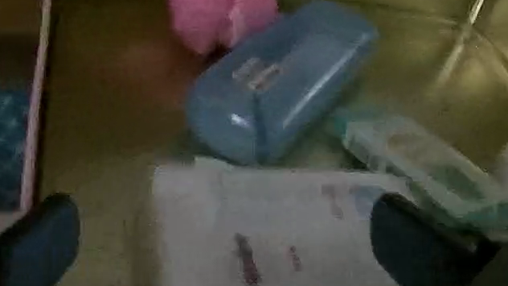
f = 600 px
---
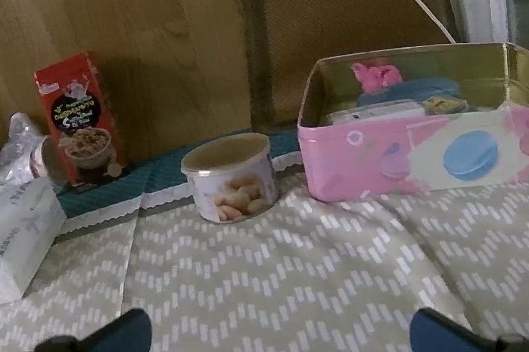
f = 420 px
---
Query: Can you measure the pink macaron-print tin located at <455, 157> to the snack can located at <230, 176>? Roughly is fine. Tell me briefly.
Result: Straight line: 184 mm.
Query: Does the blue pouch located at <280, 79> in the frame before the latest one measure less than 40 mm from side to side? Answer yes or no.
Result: no
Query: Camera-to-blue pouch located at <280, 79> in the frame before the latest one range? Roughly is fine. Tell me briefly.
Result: About 272 mm.
